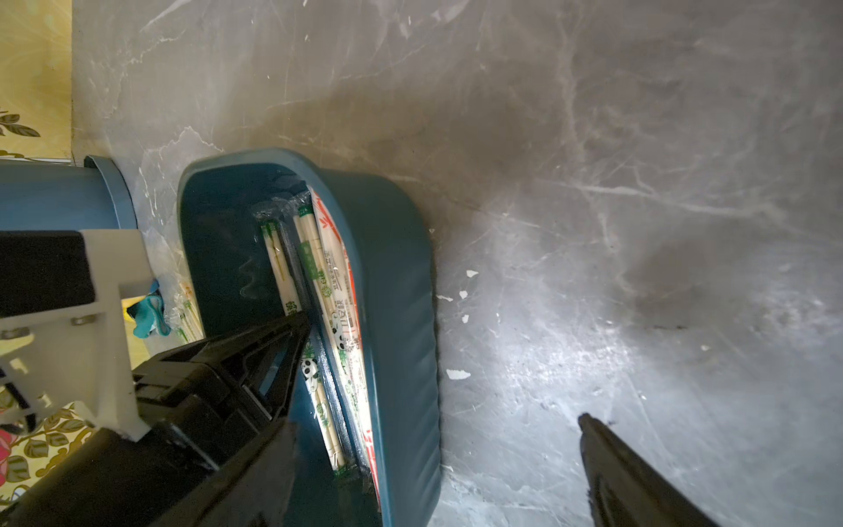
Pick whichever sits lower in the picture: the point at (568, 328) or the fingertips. The fingertips are lower in the picture.
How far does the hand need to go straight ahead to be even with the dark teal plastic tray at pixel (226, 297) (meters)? Still 0.110m.
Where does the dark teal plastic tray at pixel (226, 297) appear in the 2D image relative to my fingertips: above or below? In the 2D image, the dark teal plastic tray at pixel (226, 297) is above the fingertips.
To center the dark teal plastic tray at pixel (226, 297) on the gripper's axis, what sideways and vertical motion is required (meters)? Move the gripper 0.140m to the left and 0.022m down.
